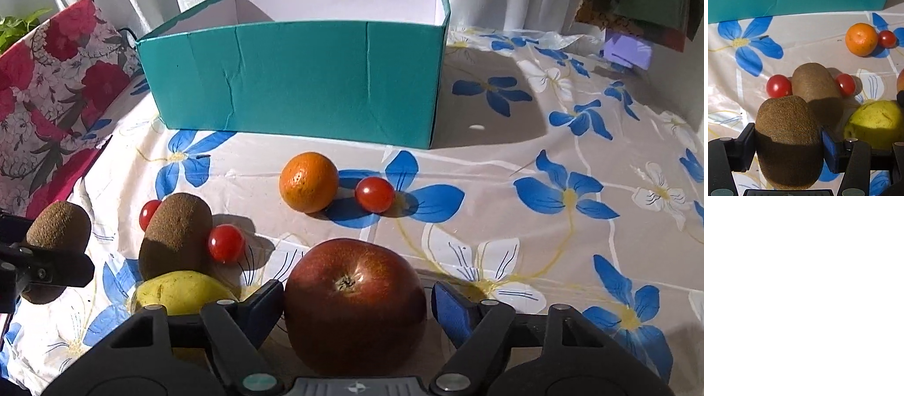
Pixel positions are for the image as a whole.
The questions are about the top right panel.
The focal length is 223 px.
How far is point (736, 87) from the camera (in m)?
0.245
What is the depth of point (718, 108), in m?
0.229
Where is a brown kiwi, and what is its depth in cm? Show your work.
Position in the image: (788, 135)
Edge pixels: (756, 148), (820, 138)
Size in the image = sqrt((820 - 756)^2 + (148 - 138)^2) = 65 px
Real size: about 3.7 cm
Depth = focal length * real size / size in the image = 223 * 3.7 / 65 = 12.7 cm
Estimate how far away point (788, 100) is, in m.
0.139
